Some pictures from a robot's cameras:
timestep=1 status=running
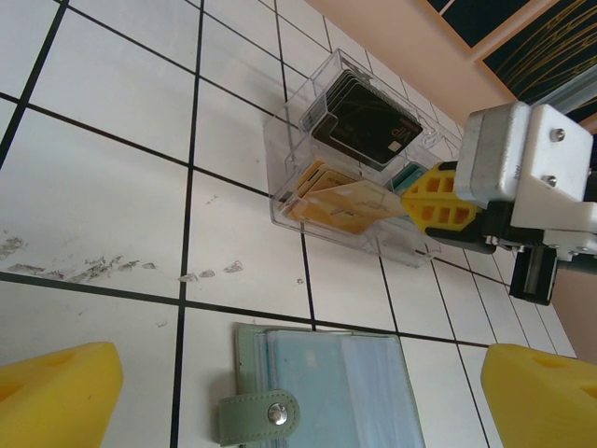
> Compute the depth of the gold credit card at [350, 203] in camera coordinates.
0.305 m
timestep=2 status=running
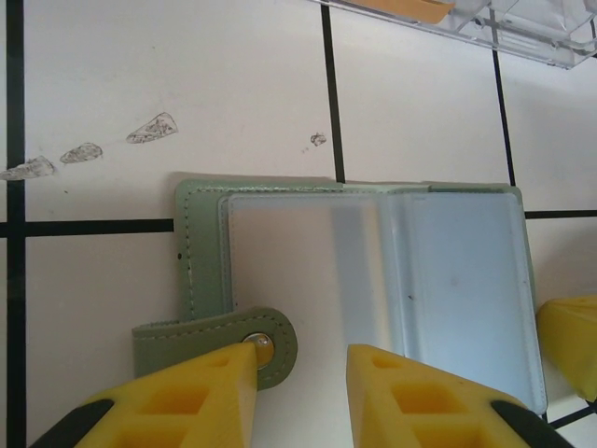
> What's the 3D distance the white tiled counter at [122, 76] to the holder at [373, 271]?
0.104 m
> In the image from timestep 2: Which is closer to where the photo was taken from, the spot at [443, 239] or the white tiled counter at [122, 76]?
The white tiled counter at [122, 76]
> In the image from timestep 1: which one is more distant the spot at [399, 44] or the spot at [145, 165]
The spot at [399, 44]
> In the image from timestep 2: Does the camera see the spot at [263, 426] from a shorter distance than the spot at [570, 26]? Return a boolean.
True
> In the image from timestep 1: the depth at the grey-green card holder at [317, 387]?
0.231 m
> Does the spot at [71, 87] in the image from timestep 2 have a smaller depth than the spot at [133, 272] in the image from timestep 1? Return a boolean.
True
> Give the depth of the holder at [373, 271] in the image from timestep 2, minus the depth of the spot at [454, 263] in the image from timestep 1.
-0.334 m
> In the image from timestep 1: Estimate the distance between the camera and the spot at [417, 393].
0.305 m
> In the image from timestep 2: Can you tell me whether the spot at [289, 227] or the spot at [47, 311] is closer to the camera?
The spot at [47, 311]
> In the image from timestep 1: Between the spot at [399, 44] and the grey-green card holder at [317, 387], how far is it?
0.629 m
